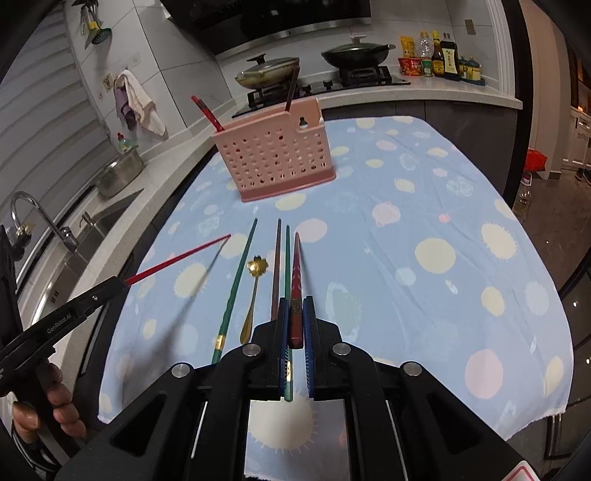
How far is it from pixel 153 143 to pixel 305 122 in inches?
33.63

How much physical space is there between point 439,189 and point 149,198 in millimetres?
615

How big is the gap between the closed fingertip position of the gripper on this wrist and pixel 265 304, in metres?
0.141

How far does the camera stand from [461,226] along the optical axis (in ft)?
0.823

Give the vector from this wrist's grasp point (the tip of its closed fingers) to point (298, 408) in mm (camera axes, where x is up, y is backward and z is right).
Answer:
(-109, -43, 0)

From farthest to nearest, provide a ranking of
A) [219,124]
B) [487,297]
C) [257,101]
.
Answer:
[257,101] → [219,124] → [487,297]

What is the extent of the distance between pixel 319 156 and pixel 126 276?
17.75 inches

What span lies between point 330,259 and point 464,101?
87.6 centimetres

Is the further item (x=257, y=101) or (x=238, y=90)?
(x=238, y=90)

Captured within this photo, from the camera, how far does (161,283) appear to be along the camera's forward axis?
0.333 m

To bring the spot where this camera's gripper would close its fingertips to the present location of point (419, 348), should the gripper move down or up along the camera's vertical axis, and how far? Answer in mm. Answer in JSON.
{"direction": "down", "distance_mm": 57}

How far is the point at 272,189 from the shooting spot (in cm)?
40.8

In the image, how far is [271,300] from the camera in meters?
0.262

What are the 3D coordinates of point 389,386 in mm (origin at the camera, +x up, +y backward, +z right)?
(-47, -64, 32)

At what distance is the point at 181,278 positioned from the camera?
32.8 centimetres

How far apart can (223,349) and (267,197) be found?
0.274m

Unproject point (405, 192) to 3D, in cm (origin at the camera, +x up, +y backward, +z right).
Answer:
(8.7, -32.5, 17.0)

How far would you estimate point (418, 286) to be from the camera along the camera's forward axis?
220 millimetres

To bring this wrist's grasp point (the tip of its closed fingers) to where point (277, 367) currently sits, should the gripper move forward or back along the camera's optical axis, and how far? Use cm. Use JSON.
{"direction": "back", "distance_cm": 5.7}

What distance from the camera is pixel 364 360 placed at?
0.232 feet

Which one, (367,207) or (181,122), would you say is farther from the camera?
(181,122)

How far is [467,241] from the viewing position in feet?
0.765

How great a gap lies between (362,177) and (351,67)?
2.596 ft

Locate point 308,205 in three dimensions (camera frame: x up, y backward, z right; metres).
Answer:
(0.070, -0.363, 0.019)

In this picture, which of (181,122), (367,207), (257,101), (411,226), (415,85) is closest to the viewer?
(411,226)

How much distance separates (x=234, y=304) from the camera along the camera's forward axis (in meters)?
0.272
